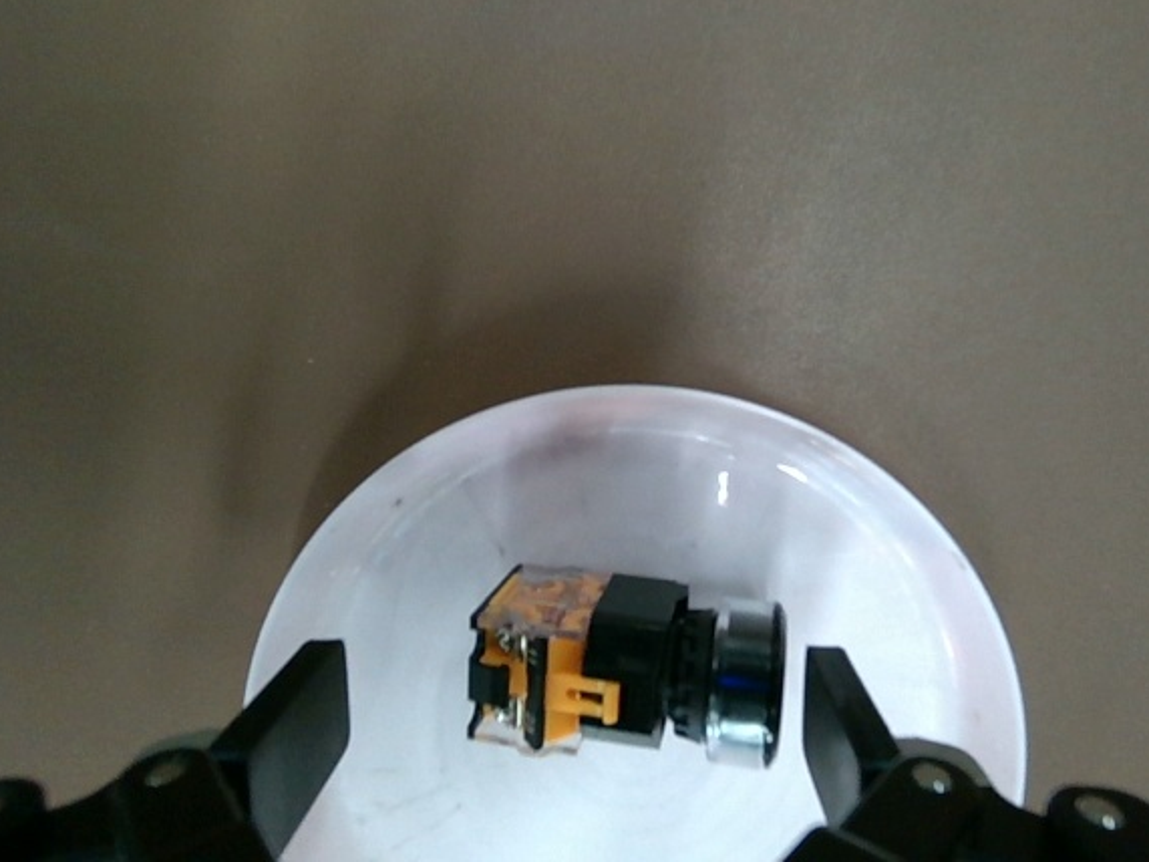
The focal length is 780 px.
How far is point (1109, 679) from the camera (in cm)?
20.1
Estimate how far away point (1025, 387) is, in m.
0.191
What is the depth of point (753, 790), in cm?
20.0
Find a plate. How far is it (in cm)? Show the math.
Pixel: (717, 494)
Endpoints: (264, 624), (1001, 624)
Apparent size = 1001 - 264 = 737 px
Physical size ≈ 17.3 cm
Distance from the camera = focal length × physical size / apparent size = 780 × 17.3 / 737 = 18.3 cm
